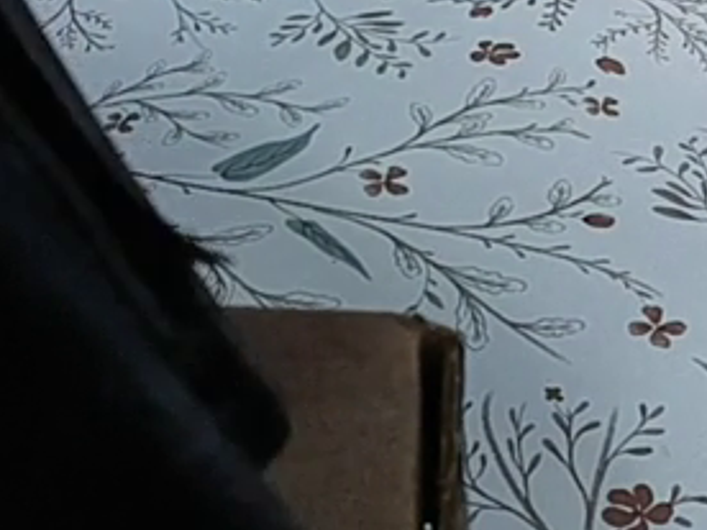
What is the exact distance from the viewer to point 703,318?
0.623ft

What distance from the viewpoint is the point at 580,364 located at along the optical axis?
0.600 feet

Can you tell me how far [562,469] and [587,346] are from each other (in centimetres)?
3.3

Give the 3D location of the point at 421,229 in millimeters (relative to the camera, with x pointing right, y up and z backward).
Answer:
(17, 9, -219)

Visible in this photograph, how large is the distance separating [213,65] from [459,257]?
124mm

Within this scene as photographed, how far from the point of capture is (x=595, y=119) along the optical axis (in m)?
0.253

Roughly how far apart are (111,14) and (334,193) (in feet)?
0.478

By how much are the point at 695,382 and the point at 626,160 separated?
82 millimetres

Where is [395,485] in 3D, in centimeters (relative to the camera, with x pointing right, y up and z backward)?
(0.3, -1.5, -5.9)

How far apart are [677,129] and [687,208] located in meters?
0.038

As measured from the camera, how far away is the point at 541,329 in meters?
0.192

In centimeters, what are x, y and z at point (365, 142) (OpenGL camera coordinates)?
(0.3, 3.5, -24.9)

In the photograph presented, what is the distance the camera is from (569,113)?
25.5 cm

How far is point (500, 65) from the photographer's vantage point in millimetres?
278

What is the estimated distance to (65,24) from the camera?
31.5 centimetres

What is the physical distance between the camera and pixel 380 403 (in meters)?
0.064

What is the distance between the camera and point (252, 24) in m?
0.308
